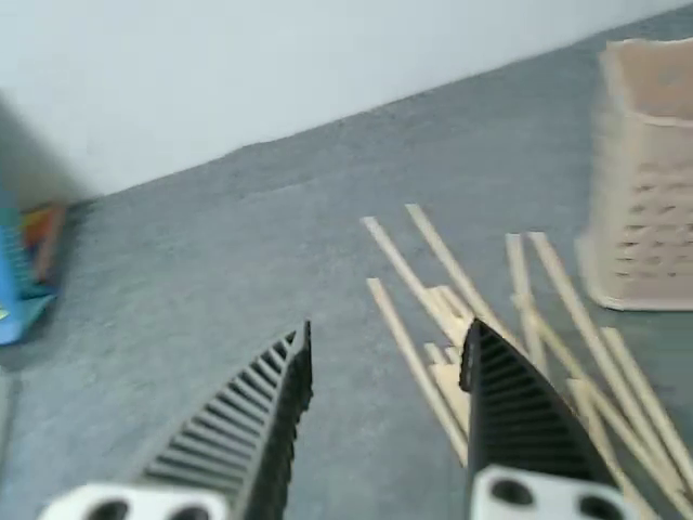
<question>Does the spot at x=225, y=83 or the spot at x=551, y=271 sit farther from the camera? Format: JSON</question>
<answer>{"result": "spot at x=225, y=83"}</answer>
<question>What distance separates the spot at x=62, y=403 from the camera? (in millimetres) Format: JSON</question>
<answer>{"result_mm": 412}</answer>
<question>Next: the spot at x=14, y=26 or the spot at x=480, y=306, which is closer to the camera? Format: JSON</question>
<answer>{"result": "spot at x=480, y=306"}</answer>
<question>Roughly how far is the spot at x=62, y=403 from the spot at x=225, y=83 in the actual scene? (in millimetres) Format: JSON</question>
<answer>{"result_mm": 346}</answer>
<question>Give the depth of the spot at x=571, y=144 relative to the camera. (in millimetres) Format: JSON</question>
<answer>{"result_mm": 457}</answer>
